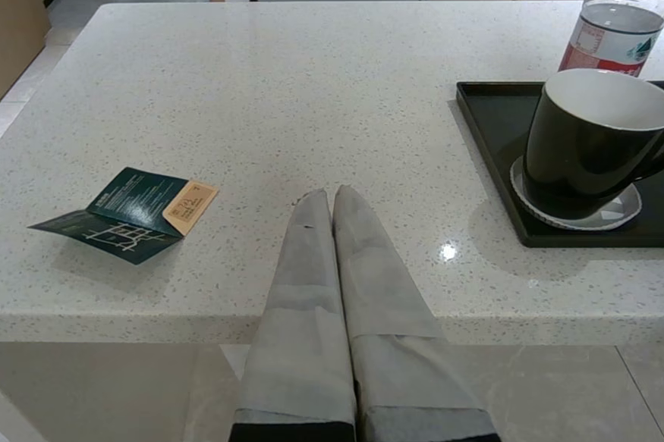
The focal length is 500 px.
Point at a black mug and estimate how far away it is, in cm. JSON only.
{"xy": [609, 134], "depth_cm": 33.7}
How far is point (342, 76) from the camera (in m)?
0.61
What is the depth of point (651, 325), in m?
0.35
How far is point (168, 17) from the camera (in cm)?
74.6
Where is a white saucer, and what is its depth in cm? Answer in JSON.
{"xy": [623, 208], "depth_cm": 40.2}
